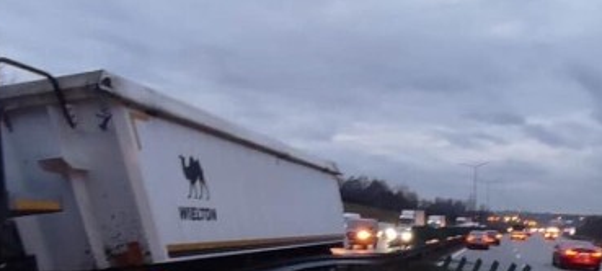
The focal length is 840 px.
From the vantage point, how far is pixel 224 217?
9.08 metres

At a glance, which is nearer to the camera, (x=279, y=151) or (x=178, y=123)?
(x=178, y=123)

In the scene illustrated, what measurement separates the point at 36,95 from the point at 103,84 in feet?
1.85

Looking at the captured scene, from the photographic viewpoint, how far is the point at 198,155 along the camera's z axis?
837cm

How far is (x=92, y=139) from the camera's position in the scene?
22.8ft

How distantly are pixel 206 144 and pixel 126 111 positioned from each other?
1.76 meters

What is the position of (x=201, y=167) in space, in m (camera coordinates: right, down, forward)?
(-0.97, 0.32, 8.42)

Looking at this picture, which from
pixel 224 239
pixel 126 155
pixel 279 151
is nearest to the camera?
pixel 126 155

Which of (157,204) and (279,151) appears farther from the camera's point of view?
(279,151)

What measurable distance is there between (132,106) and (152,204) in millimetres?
826

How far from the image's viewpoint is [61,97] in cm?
676

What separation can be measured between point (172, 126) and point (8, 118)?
1.44 m

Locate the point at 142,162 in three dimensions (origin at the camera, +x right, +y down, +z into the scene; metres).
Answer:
(-1.30, 0.23, 7.11)

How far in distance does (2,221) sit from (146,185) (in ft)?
4.46

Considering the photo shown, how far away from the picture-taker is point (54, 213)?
6.88 metres

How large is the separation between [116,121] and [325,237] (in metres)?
8.03

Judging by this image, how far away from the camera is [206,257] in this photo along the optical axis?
28.0 ft

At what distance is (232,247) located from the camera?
9.35 meters

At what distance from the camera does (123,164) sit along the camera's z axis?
22.7 ft

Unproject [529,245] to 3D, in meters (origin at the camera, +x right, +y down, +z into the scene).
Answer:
(18.18, 8.72, 64.77)

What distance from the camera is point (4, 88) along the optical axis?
6.93 m

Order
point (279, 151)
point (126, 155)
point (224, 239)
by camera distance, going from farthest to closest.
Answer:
point (279, 151)
point (224, 239)
point (126, 155)
